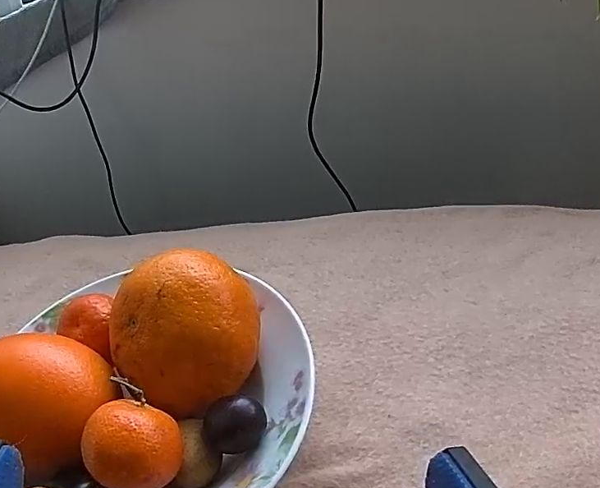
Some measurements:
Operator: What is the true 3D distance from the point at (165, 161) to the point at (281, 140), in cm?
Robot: My estimate is 12.0 cm.
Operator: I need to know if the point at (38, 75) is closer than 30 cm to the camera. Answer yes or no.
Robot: no
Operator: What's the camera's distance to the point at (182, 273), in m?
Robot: Roughly 0.199 m.
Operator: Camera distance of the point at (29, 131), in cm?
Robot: 49.0 cm, roughly.
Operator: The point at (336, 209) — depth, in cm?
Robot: Roughly 48.6 cm from the viewpoint.
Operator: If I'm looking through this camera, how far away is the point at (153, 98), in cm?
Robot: Around 44.7 cm.
